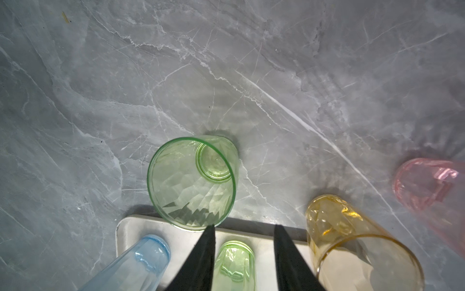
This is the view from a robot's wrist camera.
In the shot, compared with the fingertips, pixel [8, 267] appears lower.
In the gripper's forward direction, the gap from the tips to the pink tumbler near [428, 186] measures 9 cm.
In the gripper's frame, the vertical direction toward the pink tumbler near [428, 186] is down.
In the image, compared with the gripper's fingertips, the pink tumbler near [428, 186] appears higher.
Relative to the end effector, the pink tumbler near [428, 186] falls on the right.
